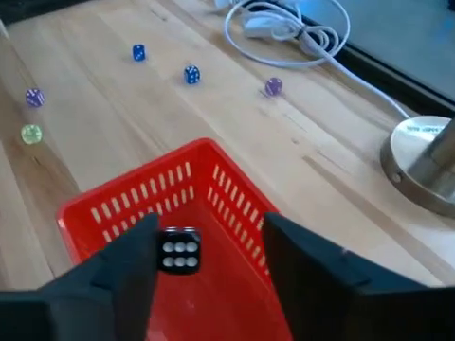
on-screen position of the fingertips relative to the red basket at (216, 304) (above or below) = above
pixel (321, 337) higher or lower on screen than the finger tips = lower
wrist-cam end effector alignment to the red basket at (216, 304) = 0.9 centimeters to the right, then 9.7 centimeters down
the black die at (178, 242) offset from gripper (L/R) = 1.3 centimeters to the left
